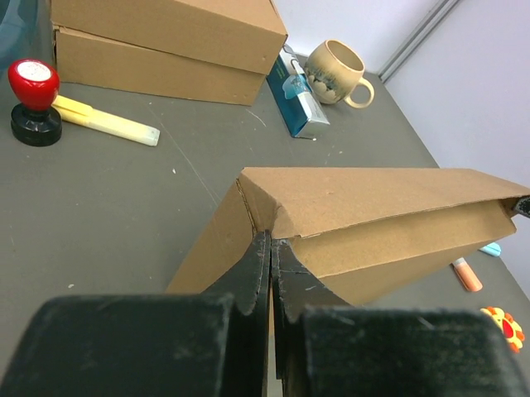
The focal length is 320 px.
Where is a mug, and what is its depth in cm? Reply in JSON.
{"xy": [334, 69], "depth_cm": 54.1}
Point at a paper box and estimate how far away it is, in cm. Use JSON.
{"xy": [370, 231], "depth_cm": 20.6}
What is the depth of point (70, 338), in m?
0.03
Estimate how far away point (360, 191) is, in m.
0.18
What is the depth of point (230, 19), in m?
0.37
